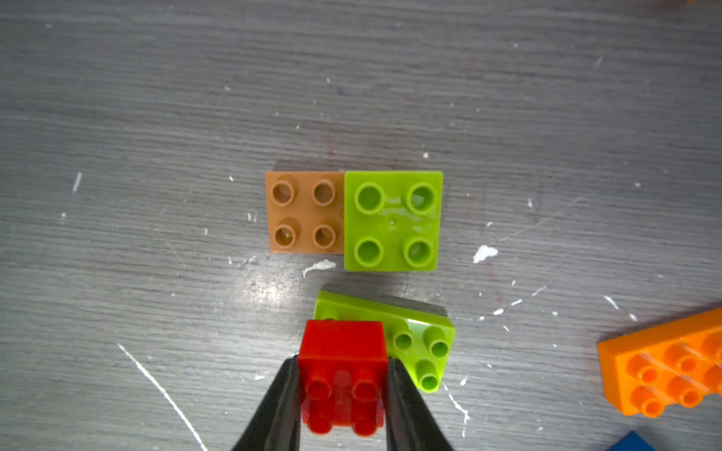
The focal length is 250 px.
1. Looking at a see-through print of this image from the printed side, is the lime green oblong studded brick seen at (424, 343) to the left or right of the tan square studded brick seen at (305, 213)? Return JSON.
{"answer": "right"}
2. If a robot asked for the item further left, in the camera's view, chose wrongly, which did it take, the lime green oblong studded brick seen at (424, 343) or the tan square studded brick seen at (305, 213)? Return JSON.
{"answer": "the lime green oblong studded brick"}
